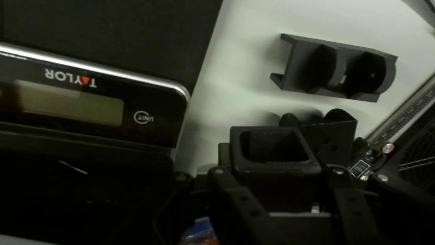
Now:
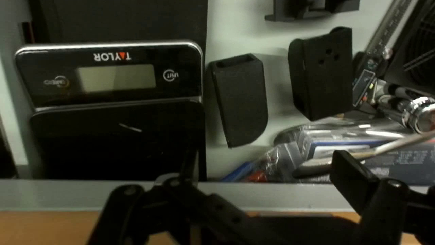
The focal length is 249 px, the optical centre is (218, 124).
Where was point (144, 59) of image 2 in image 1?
[113, 91]
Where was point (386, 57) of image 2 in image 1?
[386, 152]
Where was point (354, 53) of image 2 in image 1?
[354, 139]
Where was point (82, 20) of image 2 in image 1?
[41, 21]
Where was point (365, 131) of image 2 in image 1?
hidden
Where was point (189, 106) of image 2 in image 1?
[158, 159]
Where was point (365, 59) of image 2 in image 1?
[364, 149]
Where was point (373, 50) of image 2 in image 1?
[374, 141]
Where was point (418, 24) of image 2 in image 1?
[427, 129]
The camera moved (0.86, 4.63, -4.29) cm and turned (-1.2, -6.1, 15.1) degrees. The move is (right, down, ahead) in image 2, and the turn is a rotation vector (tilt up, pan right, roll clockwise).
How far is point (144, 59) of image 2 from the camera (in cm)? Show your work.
Match in image 1: (113, 91)
Lens distortion: small
Corrected for the turn = (113, 91) rotated by (1.2, 6.1, -15.1) degrees = (137, 111)
Disparity in y = 111 − 59 = 52 px
Pixels from centre = 111 − 124 = -13 px
Depth = (focal length × move down − pixels from centre × move ahead) / disparity = (249 × 4.63 − (-13) × (-4.29)) / 52 = (1152.87 − 55.77) / 52 = 1097.1 / 52 = 21.1 cm
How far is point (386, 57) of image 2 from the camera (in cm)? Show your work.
Match in image 1: (386, 152)
Lens distortion: small
Corrected for the turn = (386, 152) rotated by (1.2, 6.1, -15.1) degrees = (428, 97)
Disparity in x = 428 − 386 = 42 px
Pixels from centre = 428 − 218 = 210 px
Depth = (focal length × move right − pixels from centre × move ahead) / disparity = (249 × 0.86 − 210 × (-4.29)) / 42 = (214.14 − (-900.9)) / 42 = 1115.04 / 42 = 26.5 cm
